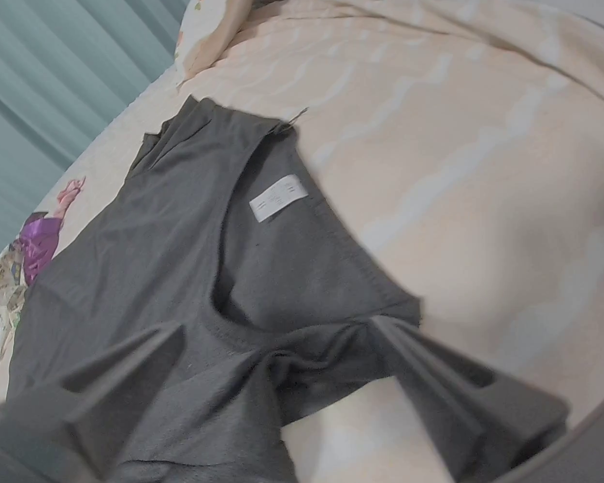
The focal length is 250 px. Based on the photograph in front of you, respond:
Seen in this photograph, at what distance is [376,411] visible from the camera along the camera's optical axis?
89 mm

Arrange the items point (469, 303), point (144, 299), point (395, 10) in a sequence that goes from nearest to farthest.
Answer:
point (469, 303)
point (144, 299)
point (395, 10)

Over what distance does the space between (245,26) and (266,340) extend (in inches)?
28.34

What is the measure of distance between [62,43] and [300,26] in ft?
5.015

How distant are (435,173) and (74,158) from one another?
199.6cm

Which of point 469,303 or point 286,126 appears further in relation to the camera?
point 286,126

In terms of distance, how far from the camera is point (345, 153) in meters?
0.159

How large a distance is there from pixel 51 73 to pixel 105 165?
124.5 centimetres

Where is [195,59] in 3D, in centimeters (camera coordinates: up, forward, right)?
(39.7, 42.8, -23.1)

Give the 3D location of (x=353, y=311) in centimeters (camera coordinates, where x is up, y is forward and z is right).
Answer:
(-3.0, 10.8, 2.2)

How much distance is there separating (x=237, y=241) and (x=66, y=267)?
0.342m

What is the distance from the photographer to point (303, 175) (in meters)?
0.157

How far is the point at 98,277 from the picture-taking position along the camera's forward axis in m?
0.226

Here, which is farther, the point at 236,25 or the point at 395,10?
the point at 236,25

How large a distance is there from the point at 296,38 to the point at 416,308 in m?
0.415

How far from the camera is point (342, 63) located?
21.7 cm

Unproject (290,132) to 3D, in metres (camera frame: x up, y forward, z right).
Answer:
(0.087, 0.189, -0.008)

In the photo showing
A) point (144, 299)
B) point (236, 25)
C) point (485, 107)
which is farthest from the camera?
point (236, 25)

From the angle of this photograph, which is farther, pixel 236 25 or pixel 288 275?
pixel 236 25

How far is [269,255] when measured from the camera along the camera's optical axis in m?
0.136

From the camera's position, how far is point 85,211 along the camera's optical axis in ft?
1.255

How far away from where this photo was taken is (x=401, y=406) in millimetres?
87

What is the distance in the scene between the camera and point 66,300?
0.787 ft
